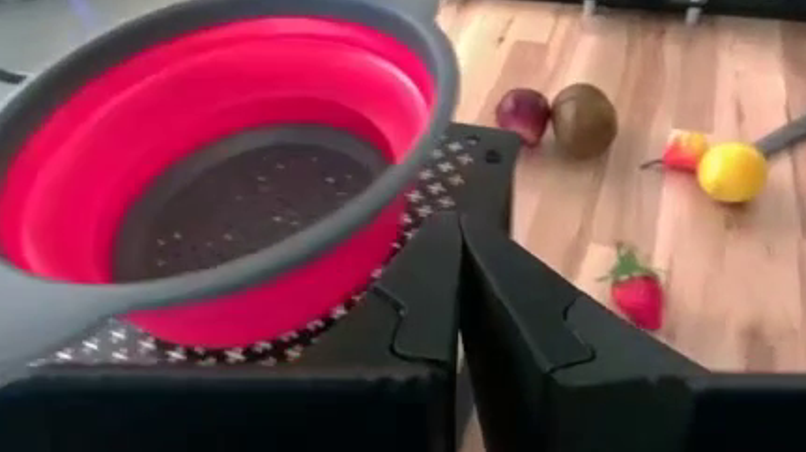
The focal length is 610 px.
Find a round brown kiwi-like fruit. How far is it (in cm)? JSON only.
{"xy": [580, 107], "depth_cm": 49.3}
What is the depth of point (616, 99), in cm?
56.4
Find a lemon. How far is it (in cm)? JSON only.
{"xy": [730, 172], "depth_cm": 43.5}
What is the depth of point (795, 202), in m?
0.45
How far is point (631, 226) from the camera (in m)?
0.45
